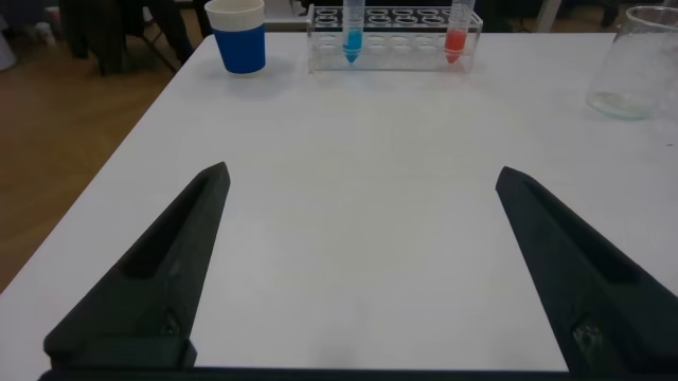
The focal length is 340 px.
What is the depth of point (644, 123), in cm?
40.2
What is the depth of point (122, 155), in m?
0.360
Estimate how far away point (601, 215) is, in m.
0.297
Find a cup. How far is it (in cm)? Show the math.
Location: (236, 15)
Endpoints: (215, 37), (263, 36)
Apparent span = sqrt((263 - 215)^2 + (37 - 36)^2) = 48 px
True span: about 6.3 cm
Distance from the camera = focal length * true span / apparent span = 340 * 6.3 / 48 = 44.6 cm
